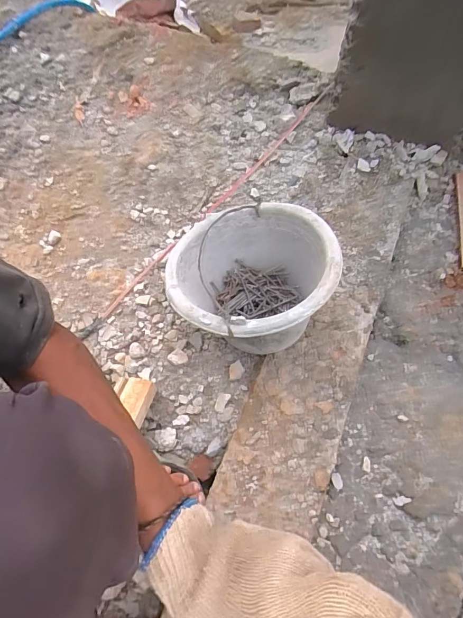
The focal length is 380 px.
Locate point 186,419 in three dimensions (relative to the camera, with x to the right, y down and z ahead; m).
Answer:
(-0.077, 0.188, 0.650)

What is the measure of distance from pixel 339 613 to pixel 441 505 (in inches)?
17.75

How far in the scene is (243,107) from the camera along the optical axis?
3.165ft

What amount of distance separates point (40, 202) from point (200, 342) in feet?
1.728

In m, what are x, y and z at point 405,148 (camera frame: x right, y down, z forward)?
(0.378, -0.347, 0.828)

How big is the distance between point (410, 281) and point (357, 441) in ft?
1.079

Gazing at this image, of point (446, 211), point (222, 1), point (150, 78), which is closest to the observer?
point (446, 211)

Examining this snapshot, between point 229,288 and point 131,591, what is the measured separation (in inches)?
19.28

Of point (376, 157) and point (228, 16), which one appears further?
point (228, 16)

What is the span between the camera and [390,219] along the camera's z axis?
2.544ft

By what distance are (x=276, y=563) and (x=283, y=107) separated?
37.47 inches

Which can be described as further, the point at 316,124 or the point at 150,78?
the point at 150,78

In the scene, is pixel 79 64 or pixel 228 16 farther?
pixel 228 16

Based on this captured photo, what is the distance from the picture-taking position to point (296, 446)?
578 millimetres

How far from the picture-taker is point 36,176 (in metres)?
0.904

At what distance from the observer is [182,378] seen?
0.673 meters

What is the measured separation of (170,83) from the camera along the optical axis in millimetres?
1000

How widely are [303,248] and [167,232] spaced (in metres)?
0.335

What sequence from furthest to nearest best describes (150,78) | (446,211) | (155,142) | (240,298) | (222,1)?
(222,1)
(150,78)
(155,142)
(446,211)
(240,298)

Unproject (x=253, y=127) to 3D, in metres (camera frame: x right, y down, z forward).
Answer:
(0.055, -0.443, 0.932)

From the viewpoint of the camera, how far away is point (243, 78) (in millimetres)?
980

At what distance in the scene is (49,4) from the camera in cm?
102.2

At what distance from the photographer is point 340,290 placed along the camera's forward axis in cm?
70.0
